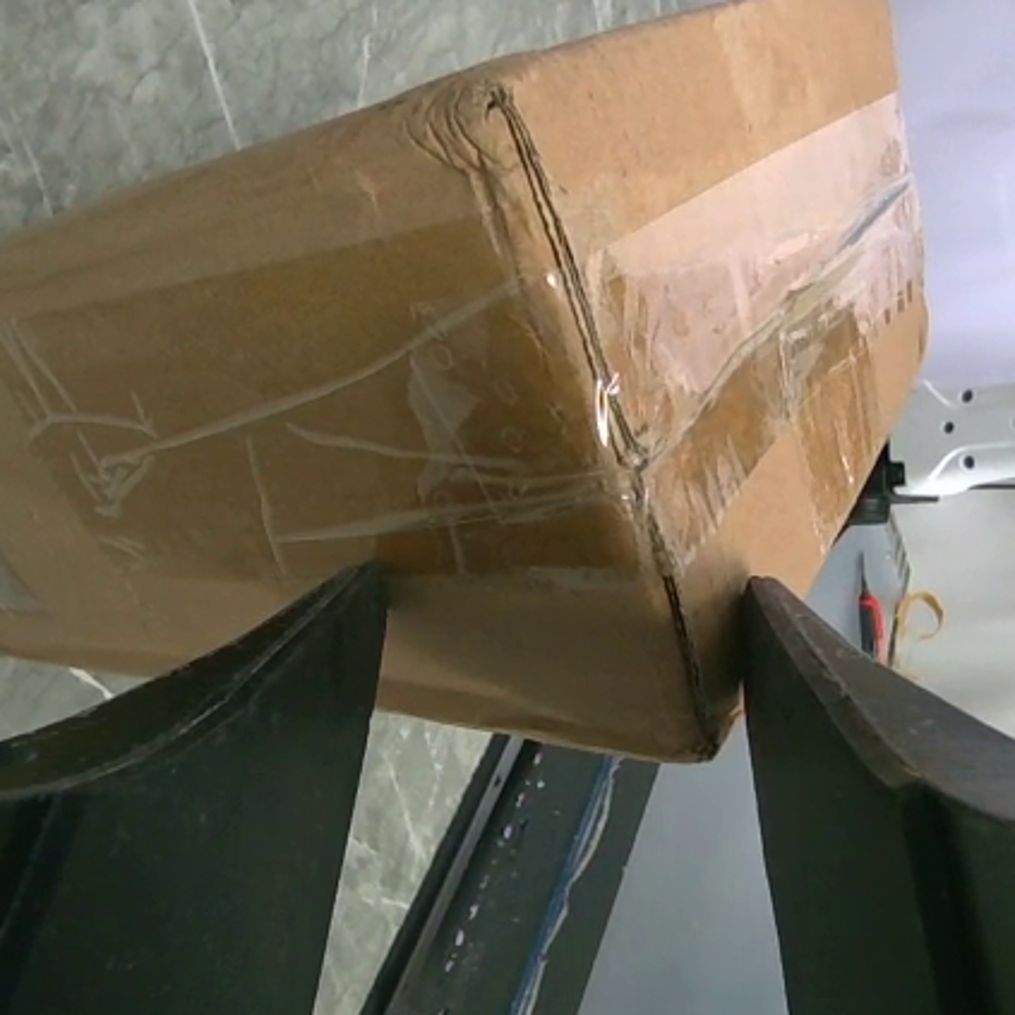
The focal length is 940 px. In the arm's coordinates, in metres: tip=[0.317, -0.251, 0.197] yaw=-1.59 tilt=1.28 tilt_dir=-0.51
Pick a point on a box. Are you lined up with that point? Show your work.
Box: pixel (553, 332)
Where the gripper would land if lowered straight down: (557, 592)
Error right in the picture ~ -0.034 m
Error up in the picture ~ 0.030 m
Picture right, in the arm's axes = (cos(yaw), sin(yaw)) = (cos(-1.59), sin(-1.59)) = (-0.019, -1.000)
Picture up, in the arm's axes = (-sin(yaw), cos(yaw)) = (1.000, -0.019)
Move = error right * picture right + error up * picture up = -0.034 * (-0.019, -1.000) + 0.030 * (1.000, -0.019) = (0.031, 0.033) m
Target = tip + move = (0.317, -0.251) + (0.031, 0.033) = (0.348, -0.218) m
Length of the move = sqrt(0.031**2 + 0.033**2) = 0.045 m
Lined up (within 0.02 m)? 0.045 >= 0.02, so no
